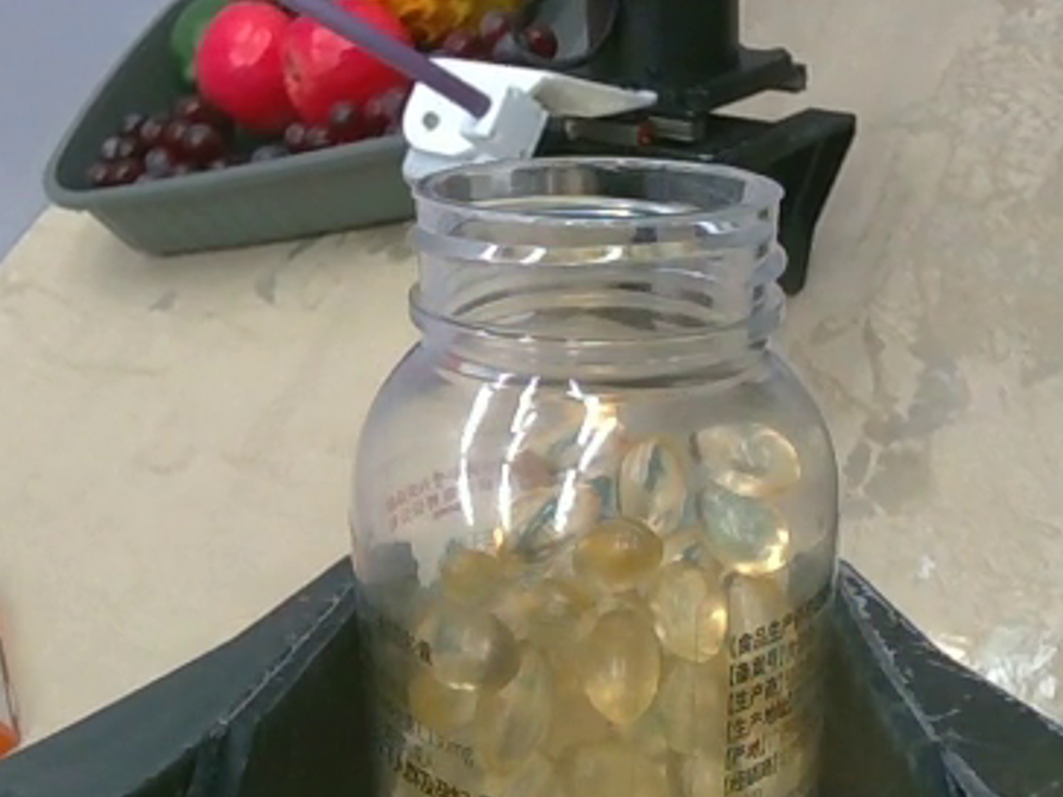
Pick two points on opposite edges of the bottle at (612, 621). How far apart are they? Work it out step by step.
Actual span: about 4.5 cm
Opposite edges: (366, 621), (819, 621)
Span in pixels = 819 - 366 = 453 px
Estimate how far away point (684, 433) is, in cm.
10.6
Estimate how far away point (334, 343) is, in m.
0.568
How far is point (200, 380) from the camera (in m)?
0.583
